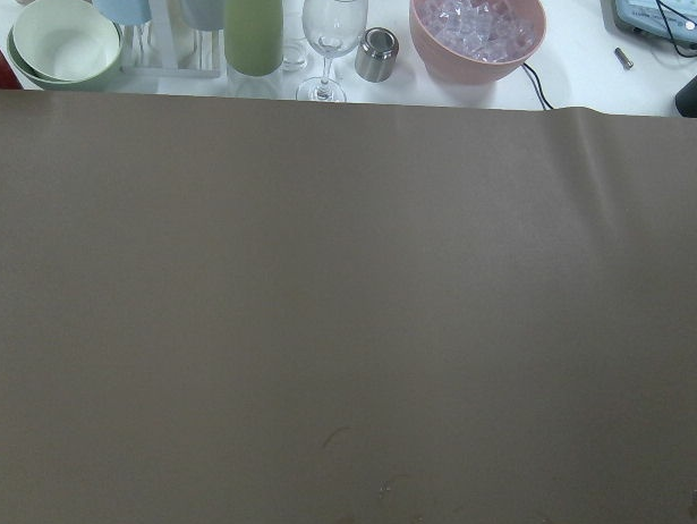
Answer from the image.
The range from the camera to pixel (x=314, y=492) is 46.4 centimetres.
Between pixel (x=155, y=341) and pixel (x=508, y=248), the greater distance from the camera belongs to pixel (x=508, y=248).
Judging by eye, pixel (x=188, y=217) is 54.3 centimetres from the camera.
Judging by eye, pixel (x=184, y=501) is 44.5 centimetres from the camera.
